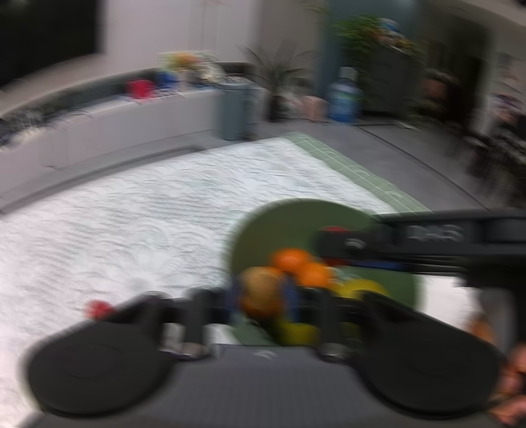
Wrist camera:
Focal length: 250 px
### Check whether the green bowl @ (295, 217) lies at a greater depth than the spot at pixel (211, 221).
No

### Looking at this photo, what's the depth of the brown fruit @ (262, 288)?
Looks like 14.1cm.

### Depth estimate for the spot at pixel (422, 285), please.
The camera is 29.9cm from the spot at pixel (422, 285).

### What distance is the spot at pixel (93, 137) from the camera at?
That's 121.6cm.

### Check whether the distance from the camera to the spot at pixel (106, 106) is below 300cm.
Yes

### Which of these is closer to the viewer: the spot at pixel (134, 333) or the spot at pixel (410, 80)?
The closer one is the spot at pixel (134, 333).

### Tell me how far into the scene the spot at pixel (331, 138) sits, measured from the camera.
It's roughly 188.0cm from the lens.

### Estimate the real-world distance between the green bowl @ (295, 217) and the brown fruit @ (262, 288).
Just about 16.4cm.

